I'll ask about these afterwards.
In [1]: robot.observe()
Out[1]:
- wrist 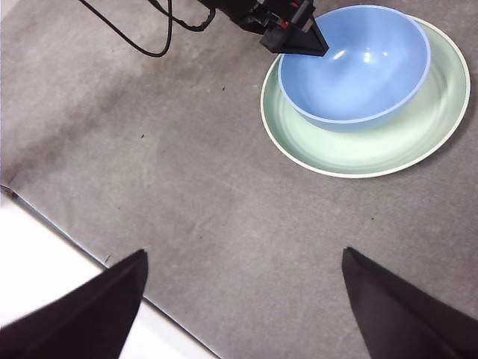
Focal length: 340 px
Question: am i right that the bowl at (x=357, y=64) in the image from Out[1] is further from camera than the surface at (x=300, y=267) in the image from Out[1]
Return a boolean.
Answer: true

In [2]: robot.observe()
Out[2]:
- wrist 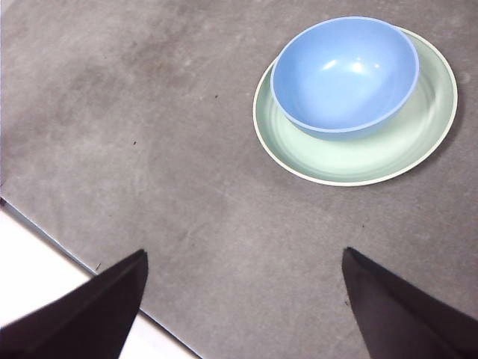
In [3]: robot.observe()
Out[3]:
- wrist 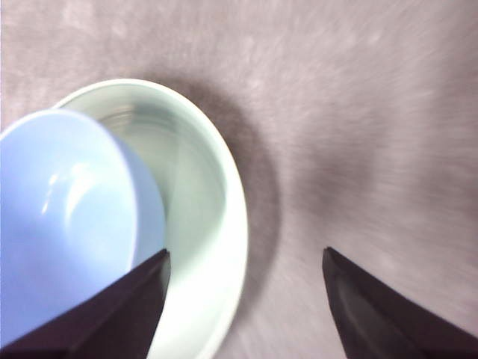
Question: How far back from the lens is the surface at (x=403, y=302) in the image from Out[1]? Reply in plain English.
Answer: I'd estimate 8.4 cm.

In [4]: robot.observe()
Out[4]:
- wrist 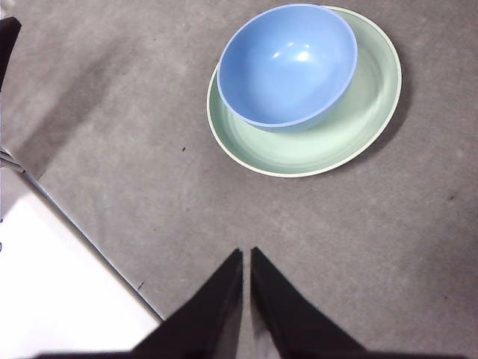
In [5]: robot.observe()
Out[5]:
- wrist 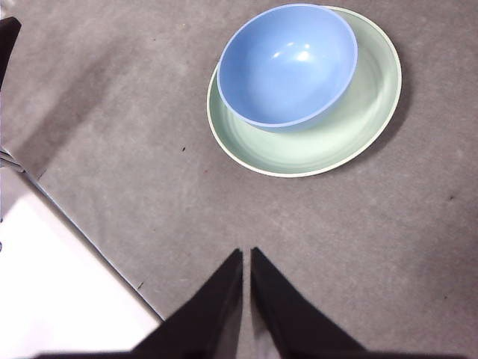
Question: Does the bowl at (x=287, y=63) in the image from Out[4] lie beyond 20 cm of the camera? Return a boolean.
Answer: true

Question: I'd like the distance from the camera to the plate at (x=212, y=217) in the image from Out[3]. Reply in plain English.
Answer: About 20.0 cm.

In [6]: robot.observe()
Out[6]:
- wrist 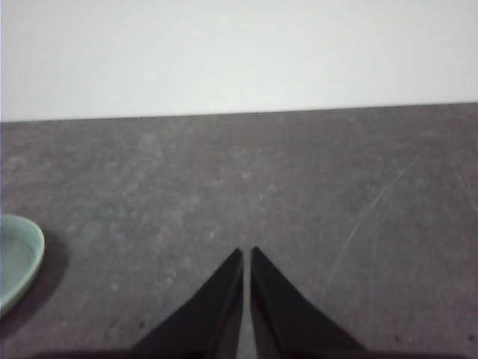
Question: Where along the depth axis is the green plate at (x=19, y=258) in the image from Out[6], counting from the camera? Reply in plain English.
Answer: 34.6 cm from the camera.

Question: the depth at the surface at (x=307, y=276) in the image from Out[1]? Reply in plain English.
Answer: The depth is 31.0 cm.

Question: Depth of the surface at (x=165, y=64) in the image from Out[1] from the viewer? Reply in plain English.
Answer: It's 47.8 cm away.

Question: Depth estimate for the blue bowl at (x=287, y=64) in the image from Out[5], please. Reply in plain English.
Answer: About 37.7 cm.

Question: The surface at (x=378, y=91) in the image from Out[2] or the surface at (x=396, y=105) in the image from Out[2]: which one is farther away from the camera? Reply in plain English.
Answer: It would be the surface at (x=378, y=91) in the image from Out[2].

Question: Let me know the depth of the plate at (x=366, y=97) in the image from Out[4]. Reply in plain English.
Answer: That's 34.5 cm.

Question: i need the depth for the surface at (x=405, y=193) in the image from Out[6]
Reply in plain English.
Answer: About 42.1 cm from the camera.

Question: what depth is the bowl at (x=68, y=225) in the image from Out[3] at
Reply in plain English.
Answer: Close to 23.2 cm.

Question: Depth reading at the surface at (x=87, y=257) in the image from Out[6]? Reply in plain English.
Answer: Roughly 35.0 cm from the viewpoint.

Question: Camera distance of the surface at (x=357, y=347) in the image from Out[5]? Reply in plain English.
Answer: 6.8 cm.

